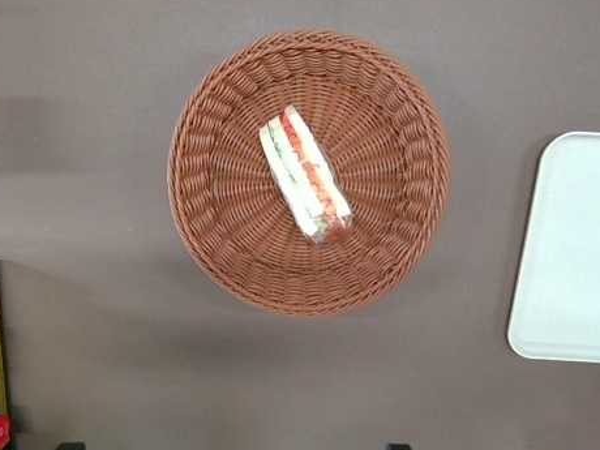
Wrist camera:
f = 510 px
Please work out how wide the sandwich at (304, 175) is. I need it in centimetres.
Approx. 5.0 cm.
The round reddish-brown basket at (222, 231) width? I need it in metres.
Approx. 0.291 m.
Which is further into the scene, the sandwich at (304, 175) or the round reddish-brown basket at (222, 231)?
The round reddish-brown basket.
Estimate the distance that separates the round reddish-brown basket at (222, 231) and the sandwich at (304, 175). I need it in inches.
Approx. 5.5 in.
